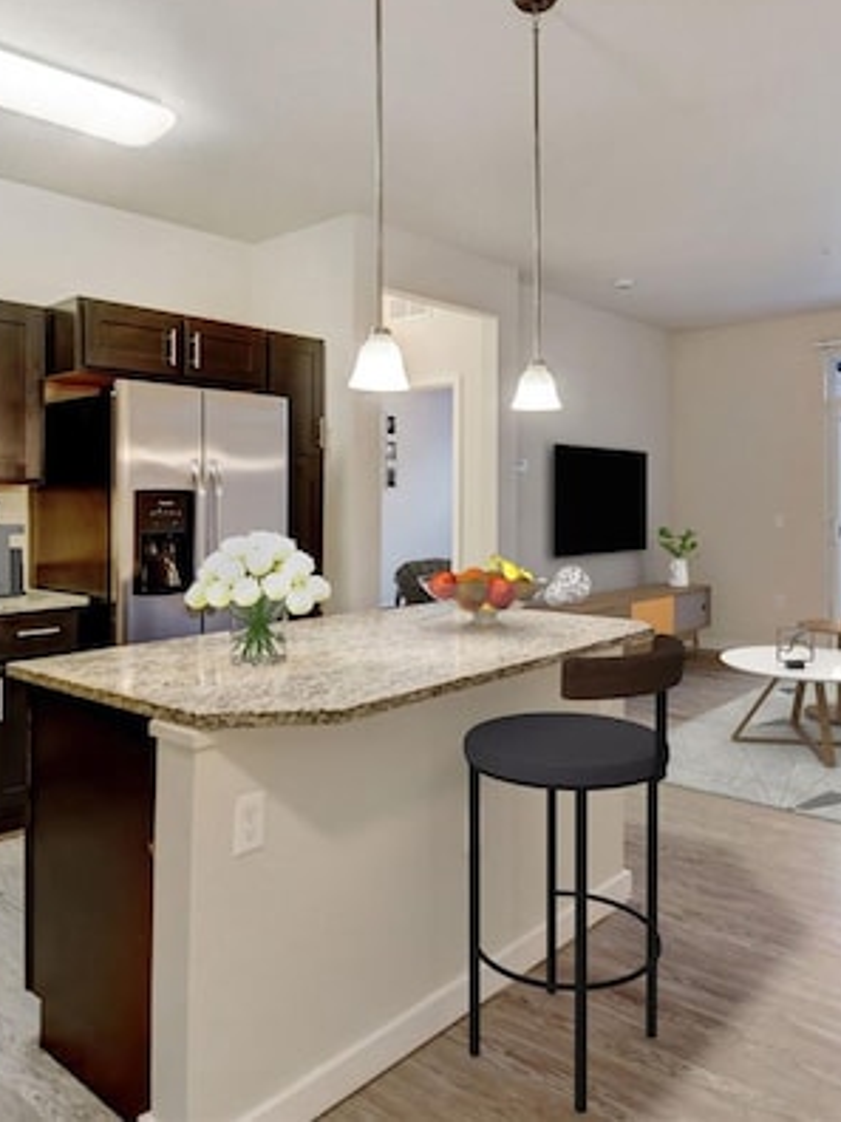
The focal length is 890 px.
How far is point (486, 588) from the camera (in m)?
2.746
